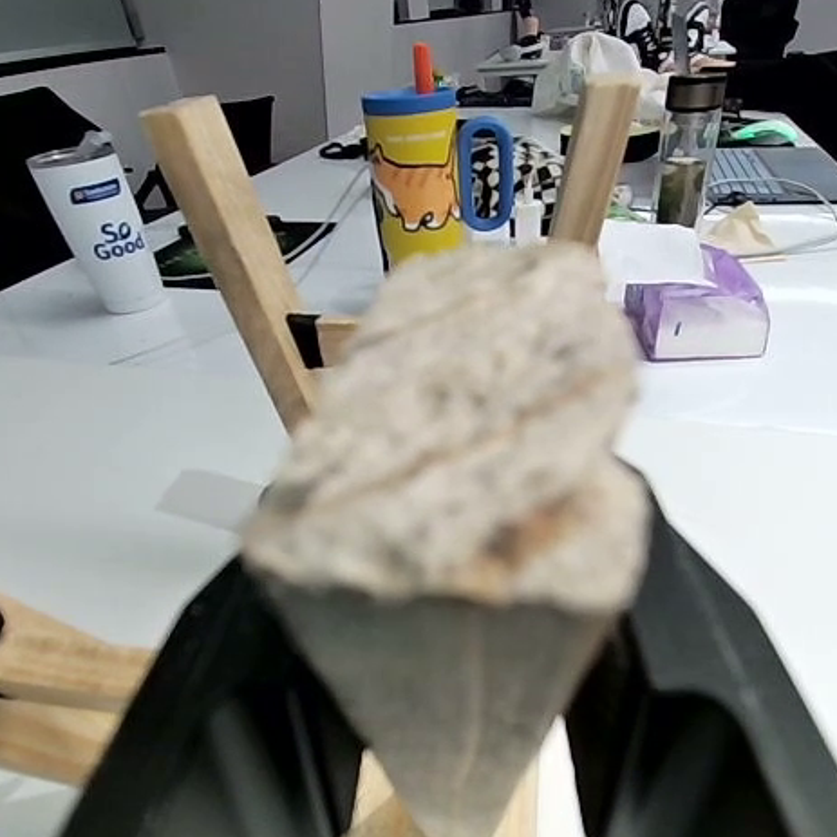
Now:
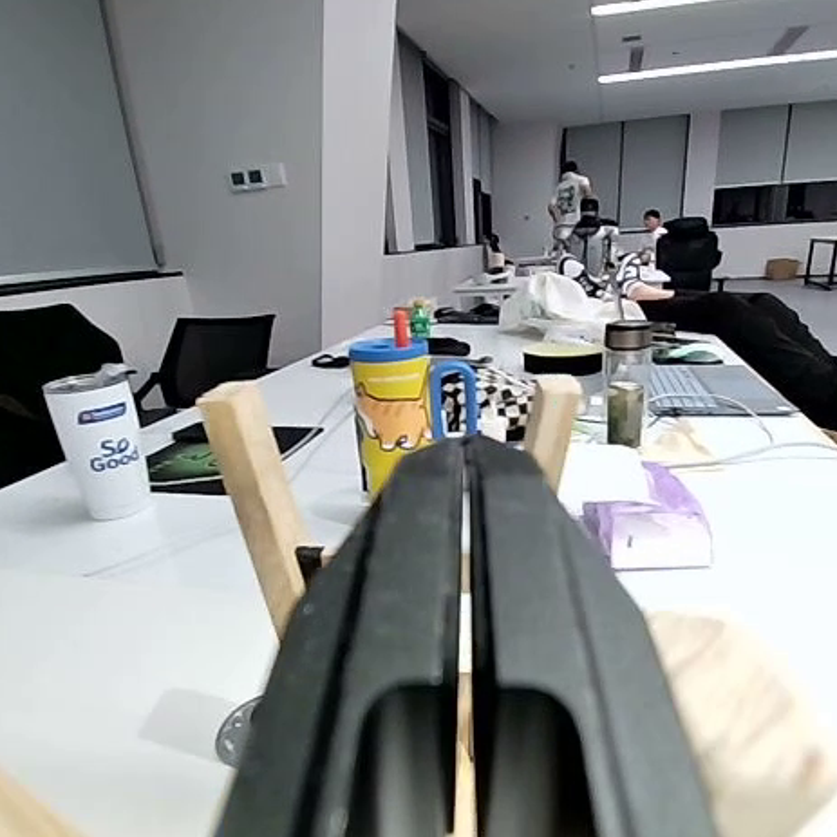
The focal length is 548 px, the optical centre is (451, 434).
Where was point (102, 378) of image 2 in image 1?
[87, 150]
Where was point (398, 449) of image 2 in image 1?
[423, 229]
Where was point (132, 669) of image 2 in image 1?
[169, 447]
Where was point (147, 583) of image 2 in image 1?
[172, 372]
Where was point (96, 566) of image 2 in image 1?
[119, 357]
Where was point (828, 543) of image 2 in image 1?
out of view
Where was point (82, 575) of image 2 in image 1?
[106, 365]
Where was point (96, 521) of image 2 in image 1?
[113, 315]
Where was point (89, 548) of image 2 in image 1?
[109, 340]
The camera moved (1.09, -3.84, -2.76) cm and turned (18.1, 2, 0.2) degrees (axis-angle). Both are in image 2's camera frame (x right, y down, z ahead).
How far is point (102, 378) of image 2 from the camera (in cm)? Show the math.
Same point in image 1: (87, 150)
Lens distortion: small
Without the rotation = (87, 150) rotated by (-18.1, -2, -0.2) degrees = (97, 342)
Disparity in y = 342 − 378 = -36 px
Pixels from centre = 342 − 434 = -92 px
Depth = (focal length × move down − pixels from centre × move ahead) / disparity = (548 × (-3.84) − (-92) × (-2.76)) / (-36) = (-2104.32 − 253.92) / (-36) = -2358.24 / (-36) = 65.5 cm
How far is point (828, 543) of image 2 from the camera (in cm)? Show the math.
Same point in image 1: out of view, so can't triangulate
Depth ≈ 54.1 cm
